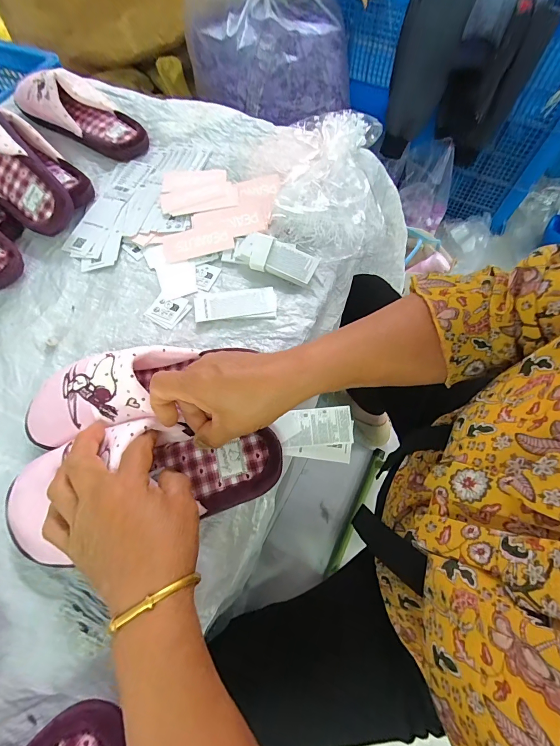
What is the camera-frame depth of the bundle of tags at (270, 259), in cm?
44.5
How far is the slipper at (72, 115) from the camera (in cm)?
53.8
